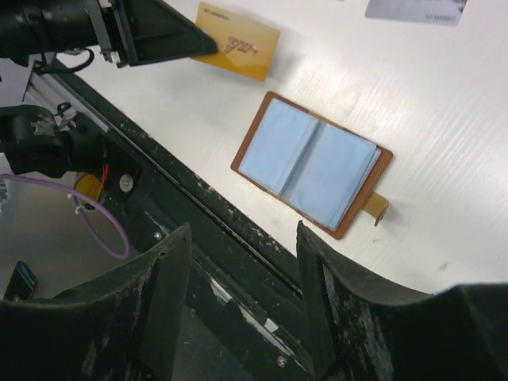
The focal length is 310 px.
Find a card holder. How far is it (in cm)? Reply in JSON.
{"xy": [311, 163], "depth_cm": 33.3}
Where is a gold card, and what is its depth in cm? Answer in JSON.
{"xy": [246, 41], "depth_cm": 31.1}
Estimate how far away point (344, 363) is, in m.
0.071
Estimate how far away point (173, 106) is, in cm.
44.3
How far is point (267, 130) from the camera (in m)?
0.358
